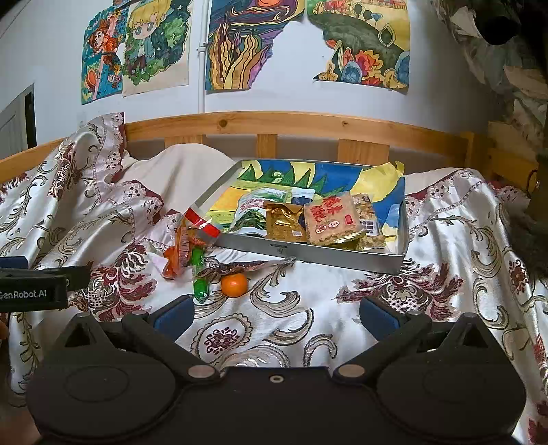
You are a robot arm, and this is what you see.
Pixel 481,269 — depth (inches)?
9.7 in from the camera.
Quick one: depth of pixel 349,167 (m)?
Close to 0.492 m.
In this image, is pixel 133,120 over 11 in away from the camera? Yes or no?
yes
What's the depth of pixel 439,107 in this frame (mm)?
It's roughly 490 mm from the lens.
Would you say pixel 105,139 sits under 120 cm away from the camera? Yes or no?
yes
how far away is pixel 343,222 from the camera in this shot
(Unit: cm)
Looks like 33.6 cm.
